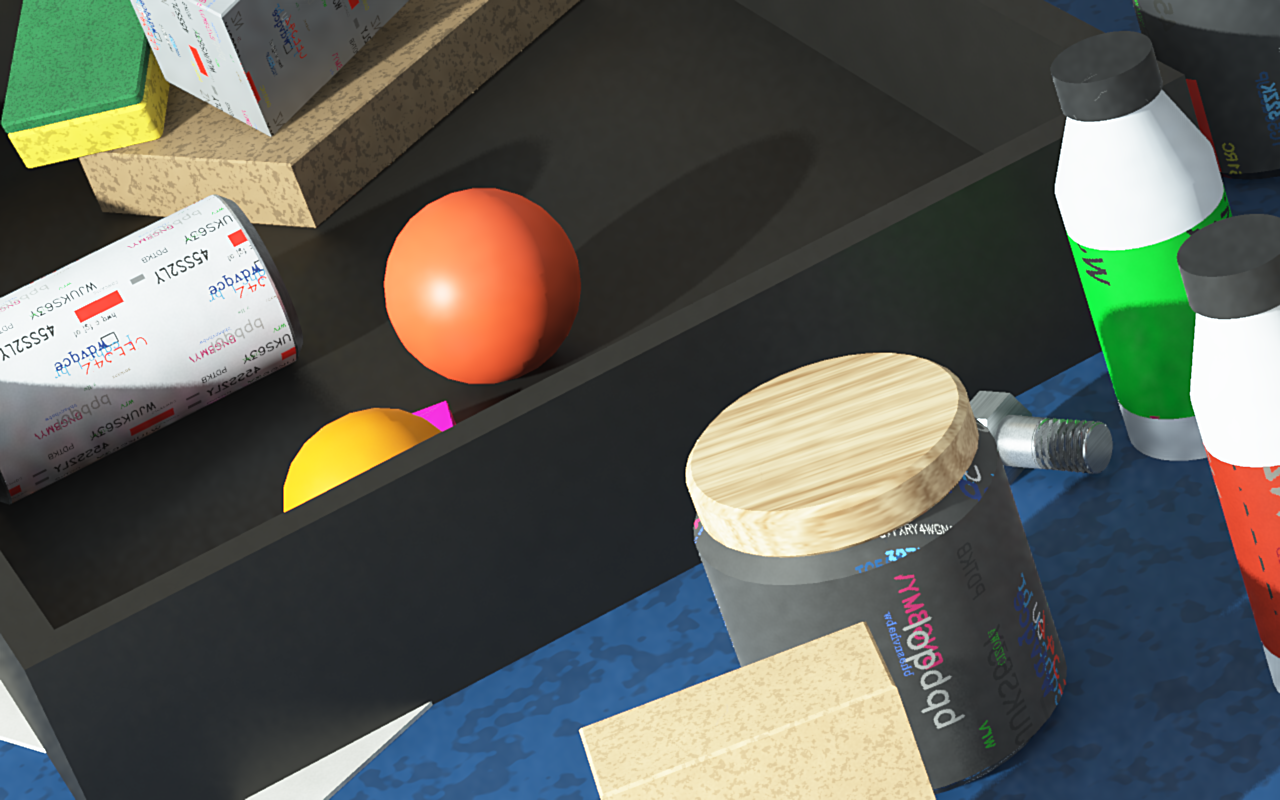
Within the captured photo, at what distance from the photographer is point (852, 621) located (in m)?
1.038

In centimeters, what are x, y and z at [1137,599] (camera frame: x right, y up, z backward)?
(14.2, -5.7, -112.2)

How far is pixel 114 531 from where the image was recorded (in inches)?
52.97

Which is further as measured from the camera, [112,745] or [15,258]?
[15,258]

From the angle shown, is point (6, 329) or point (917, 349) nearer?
point (917, 349)

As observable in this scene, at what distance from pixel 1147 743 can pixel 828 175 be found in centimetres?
39.0

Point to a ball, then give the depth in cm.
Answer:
(482, 286), 130.7 cm

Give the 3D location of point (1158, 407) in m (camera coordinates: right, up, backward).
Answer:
(0.154, -0.002, -1.168)

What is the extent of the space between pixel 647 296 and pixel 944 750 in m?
0.345

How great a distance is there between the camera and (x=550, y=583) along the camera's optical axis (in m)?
1.194

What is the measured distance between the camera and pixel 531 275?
1.312 metres

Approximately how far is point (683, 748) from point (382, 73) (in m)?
0.626

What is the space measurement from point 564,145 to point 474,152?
4.1cm

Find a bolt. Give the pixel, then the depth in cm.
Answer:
[1041,437], 117.7 cm

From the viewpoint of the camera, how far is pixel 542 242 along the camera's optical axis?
1.318 metres

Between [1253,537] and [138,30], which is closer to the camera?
[1253,537]

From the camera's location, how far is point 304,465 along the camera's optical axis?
1214mm

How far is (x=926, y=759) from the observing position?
106.0 centimetres

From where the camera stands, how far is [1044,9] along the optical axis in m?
1.293
